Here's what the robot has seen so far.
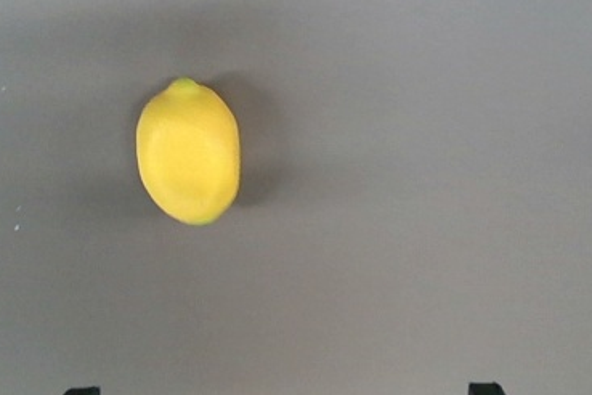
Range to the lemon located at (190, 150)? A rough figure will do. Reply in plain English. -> The depth at the lemon located at (190, 150) is 14in.
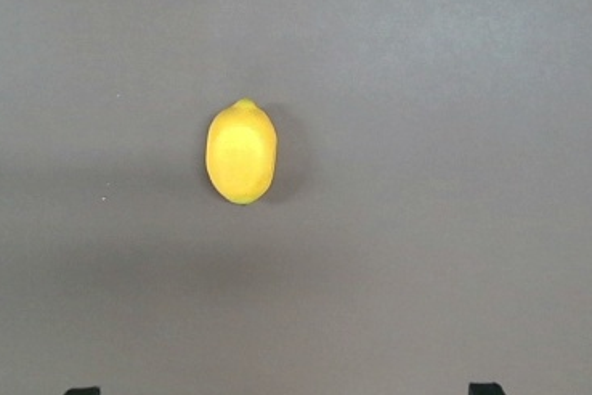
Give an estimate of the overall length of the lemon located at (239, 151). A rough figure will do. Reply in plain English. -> Lengthwise, the lemon located at (239, 151) comes in at around 4in.
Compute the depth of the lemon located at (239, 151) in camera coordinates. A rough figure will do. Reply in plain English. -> Relative to the camera, the lemon located at (239, 151) sits at a depth of 21in.
